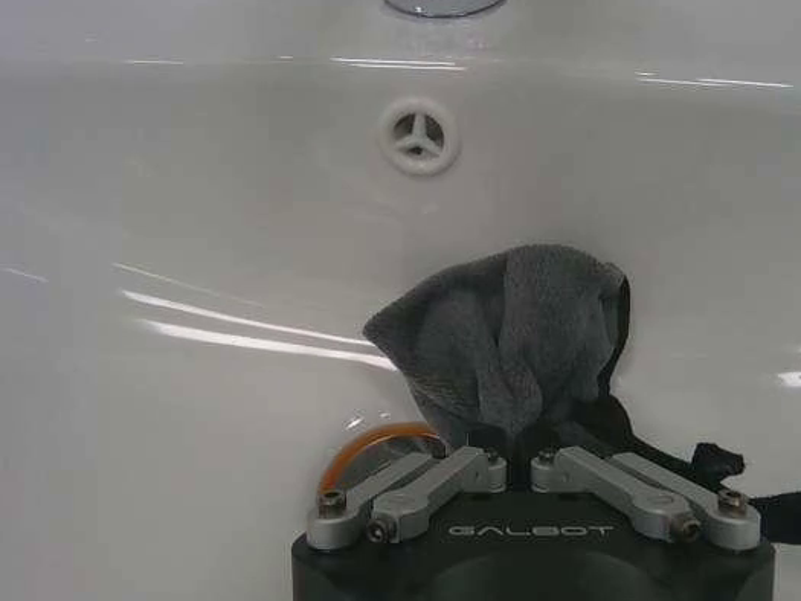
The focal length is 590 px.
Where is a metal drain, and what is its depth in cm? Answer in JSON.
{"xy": [418, 131], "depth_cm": 19.8}
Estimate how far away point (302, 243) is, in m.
0.227
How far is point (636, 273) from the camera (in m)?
0.216
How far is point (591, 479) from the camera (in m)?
0.138
